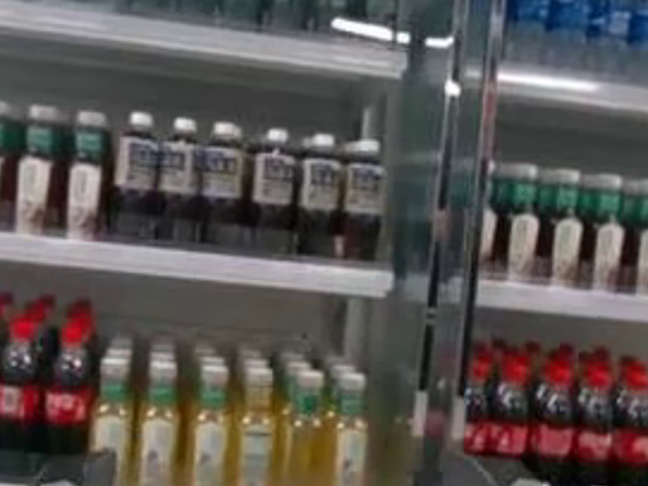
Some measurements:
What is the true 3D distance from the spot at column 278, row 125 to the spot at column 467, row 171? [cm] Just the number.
47.2
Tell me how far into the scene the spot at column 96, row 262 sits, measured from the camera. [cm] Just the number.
111.1
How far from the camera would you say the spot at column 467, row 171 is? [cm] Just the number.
111.7
